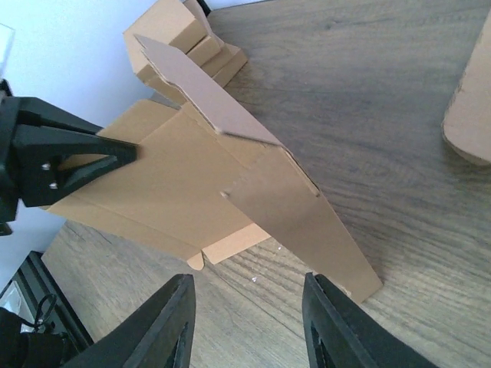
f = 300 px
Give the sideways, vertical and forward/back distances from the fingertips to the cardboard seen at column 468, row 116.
Right: 22.2 cm, up: 0.6 cm, forward: 23.1 cm.
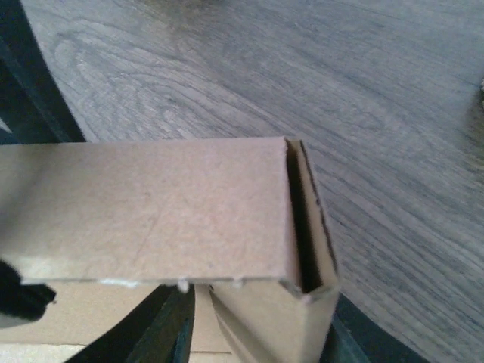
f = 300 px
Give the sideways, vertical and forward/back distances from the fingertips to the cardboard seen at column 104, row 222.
Left: 2.3 cm, up: 4.6 cm, back: 3.2 cm.
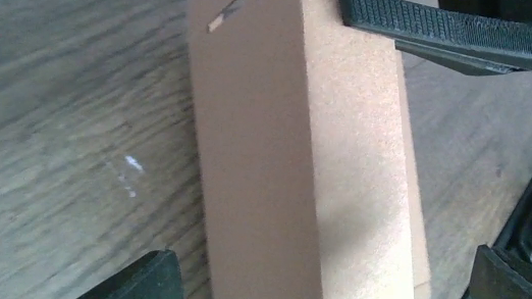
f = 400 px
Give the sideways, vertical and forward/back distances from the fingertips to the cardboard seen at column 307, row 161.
Left: 0.5 cm, up: 1.7 cm, forward: 2.4 cm.
